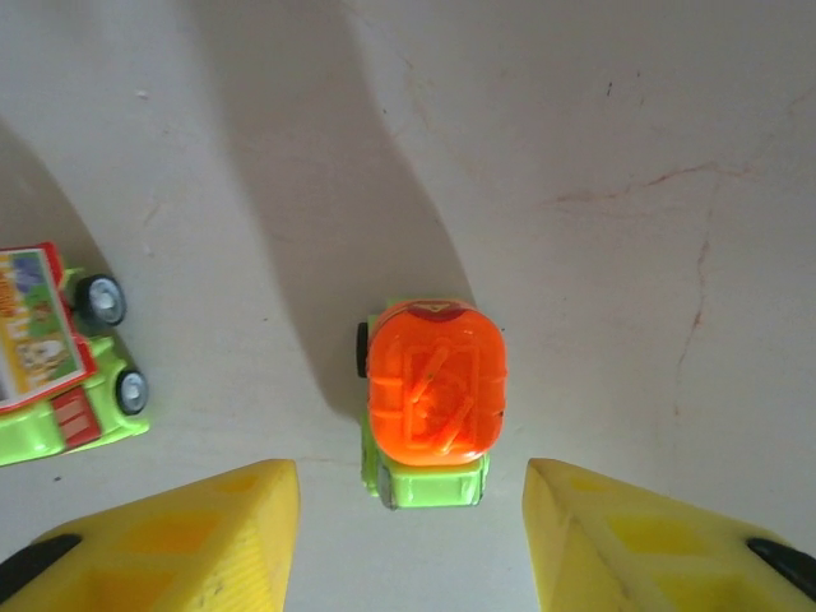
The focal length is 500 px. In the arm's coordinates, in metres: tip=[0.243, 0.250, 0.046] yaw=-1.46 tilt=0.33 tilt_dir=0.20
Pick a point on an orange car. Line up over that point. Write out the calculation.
Orange car: pixel (431, 389)
Going straight down, the gripper lands at: (412, 481)
Offset right in the picture ≈ 0.003 m
Offset up in the picture ≈ 0.021 m
Picture right, in the arm's axes = (cos(yaw), sin(yaw)) = (cos(-1.46), sin(-1.46)) = (0.111, -0.994)
Picture up, in the arm's axes = (-sin(yaw), cos(yaw)) = (0.994, 0.111)
Move = offset right × picture right + offset up × picture up = 0.003 × (0.111, -0.994) + 0.021 × (0.994, 0.111) = (0.021, -0.001) m
Target = tip + move = (0.243, 0.250) + (0.021, -0.001) = (0.264, 0.249) m
Distance to move = √(0.021² + (-0.001)²) = 0.021 m
Lined up before moving (within 0.02 m)? 0.021 ≥ 0.02, so no
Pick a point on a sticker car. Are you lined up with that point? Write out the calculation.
Sticker car: pixel (51, 351)
Going straight down, the gripper lands at: (412, 481)
Offset right in the picture ≈ -0.073 m
Offset up in the picture ≈ 0.023 m
Picture right, in the arm's axes = (cos(yaw), sin(yaw)) = (cos(-1.46), sin(-1.46)) = (0.111, -0.994)
Picture up, in the arm's axes = (-sin(yaw), cos(yaw)) = (0.994, 0.111)
Move = offset right × picture right + offset up × picture up = -0.073 × (0.111, -0.994) + 0.023 × (0.994, 0.111) = (0.015, 0.075) m
Target = tip + move = (0.243, 0.250) + (0.015, 0.075) = (0.258, 0.325) m
Distance to move = √(0.015² + 0.075²) = 0.076 m
Lined up (within 0.02 m)? 0.076 ≥ 0.02, so no
